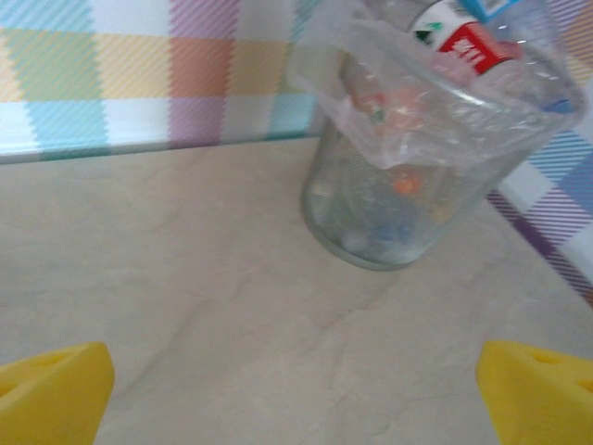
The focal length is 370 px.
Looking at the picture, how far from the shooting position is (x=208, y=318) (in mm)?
407

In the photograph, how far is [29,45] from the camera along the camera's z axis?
400 millimetres

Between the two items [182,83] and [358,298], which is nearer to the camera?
[358,298]

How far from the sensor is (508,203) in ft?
2.47

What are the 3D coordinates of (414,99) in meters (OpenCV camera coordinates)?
(0.105, -0.105, 0.307)

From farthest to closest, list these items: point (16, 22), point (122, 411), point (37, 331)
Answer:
point (16, 22) → point (37, 331) → point (122, 411)

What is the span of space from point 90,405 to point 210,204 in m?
0.44

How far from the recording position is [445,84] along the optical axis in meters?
0.30

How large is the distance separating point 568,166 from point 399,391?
53.4 cm

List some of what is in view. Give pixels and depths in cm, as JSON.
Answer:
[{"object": "bin", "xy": [407, 199], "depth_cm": 41.4}]

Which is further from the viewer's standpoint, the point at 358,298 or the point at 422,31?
the point at 358,298

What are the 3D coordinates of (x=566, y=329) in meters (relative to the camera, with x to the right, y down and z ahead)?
(0.414, 0.159, 0.541)

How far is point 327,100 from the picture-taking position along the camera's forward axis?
38.6cm

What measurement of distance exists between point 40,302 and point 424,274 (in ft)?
1.59

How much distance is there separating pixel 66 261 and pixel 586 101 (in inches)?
22.87

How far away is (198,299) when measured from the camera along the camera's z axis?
41.8 centimetres

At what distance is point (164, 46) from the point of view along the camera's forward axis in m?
0.47

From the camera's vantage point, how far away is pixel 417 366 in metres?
0.43
